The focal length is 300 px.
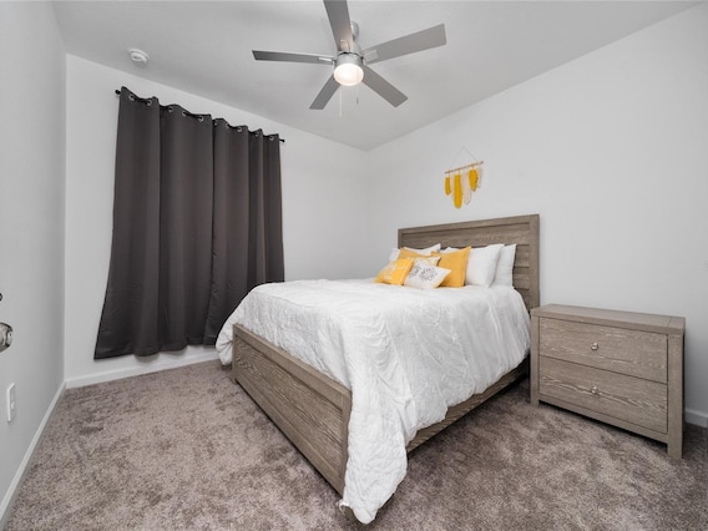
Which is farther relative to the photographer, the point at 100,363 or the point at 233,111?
the point at 233,111

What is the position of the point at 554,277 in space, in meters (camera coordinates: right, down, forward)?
(1.57, 0.09, 2.35)

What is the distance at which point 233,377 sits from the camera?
2.28 metres

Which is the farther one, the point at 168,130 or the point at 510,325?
the point at 168,130

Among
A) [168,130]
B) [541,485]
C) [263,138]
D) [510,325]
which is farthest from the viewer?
[263,138]

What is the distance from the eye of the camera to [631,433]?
1647 millimetres

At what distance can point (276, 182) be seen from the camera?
123 inches

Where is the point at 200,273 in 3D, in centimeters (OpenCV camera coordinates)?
(-139, 7, 263)

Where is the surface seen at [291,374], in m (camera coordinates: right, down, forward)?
(-0.33, 0.57, 1.54)

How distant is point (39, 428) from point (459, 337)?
2286mm

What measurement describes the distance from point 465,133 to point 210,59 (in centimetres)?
232

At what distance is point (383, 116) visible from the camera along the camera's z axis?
3.10 meters

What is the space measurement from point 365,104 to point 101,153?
2267 millimetres

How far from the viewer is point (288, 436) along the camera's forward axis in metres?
1.54

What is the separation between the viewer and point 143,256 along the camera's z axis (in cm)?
237

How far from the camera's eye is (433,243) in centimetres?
316

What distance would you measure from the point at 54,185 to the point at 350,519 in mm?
2478

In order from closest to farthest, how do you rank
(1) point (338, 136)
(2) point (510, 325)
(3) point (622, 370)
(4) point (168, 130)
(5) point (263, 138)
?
(3) point (622, 370) < (2) point (510, 325) < (4) point (168, 130) < (5) point (263, 138) < (1) point (338, 136)

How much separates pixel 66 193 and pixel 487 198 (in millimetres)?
3421

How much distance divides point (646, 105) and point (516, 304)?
152 cm

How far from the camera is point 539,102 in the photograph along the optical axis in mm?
2427

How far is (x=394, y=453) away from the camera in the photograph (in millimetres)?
1103

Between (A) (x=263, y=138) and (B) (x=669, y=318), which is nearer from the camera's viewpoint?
(B) (x=669, y=318)
